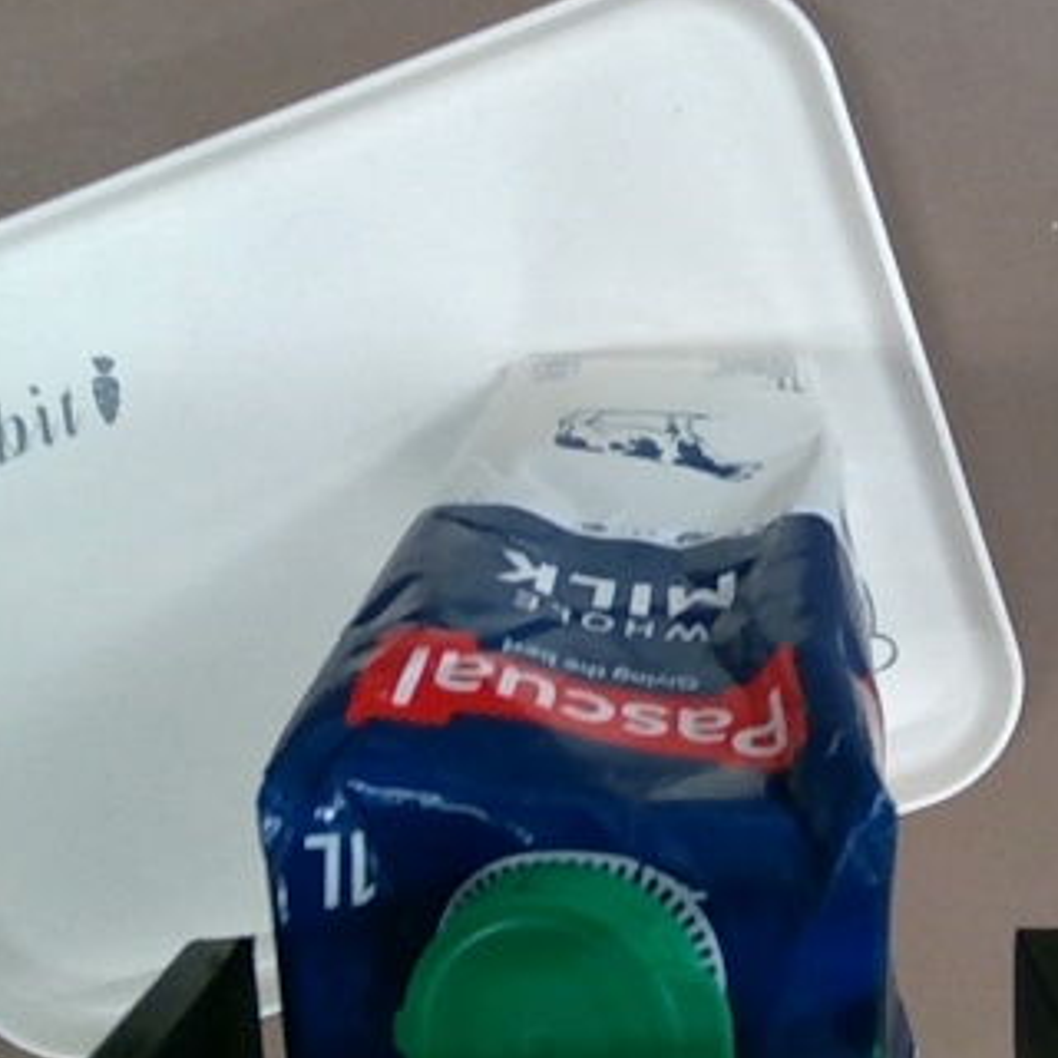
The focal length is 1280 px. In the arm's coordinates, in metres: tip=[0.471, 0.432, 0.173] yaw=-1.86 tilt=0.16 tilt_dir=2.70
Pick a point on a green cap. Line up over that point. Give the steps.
Green cap: at (567, 1033)
Spot straight below the gripper: (637, 953)
Gap right in the image ≈ -0.003 m
Gap up in the image ≈ 0.018 m (measured in the arm's xy plane; from this camera angle, the point appears below the landing spot)
Image right, in the arm's axes = (cos(yaw), sin(yaw)) = (cos(-1.86), sin(-1.86)) = (-0.285, -0.958)
Image up, in the arm's axes = (-sin(yaw), cos(yaw)) = (0.958, -0.285)
Move = gap right × image right + gap up × image up = -0.003 × (-0.285, -0.958) + 0.018 × (0.958, -0.285) = (0.018, -0.002) m
Target = tip + move = (0.471, 0.432) + (0.018, -0.002) = (0.489, 0.430) m
Length of the move = √(0.018² + (-0.002)²) = 0.018 m
Lined up already (within 0.02 m)? 0.018 < 0.02, so yes
